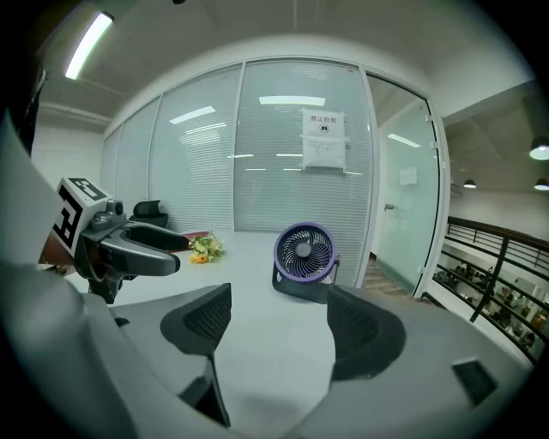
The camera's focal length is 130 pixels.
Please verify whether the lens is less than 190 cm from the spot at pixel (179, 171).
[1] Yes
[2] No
1
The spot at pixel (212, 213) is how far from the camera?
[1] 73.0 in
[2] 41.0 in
2
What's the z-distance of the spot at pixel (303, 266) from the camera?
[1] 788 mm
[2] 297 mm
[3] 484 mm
2
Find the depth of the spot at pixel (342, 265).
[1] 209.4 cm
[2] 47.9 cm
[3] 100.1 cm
3
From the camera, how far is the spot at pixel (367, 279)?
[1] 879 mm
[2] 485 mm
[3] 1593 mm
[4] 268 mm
3
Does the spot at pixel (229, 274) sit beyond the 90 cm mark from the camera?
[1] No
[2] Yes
1
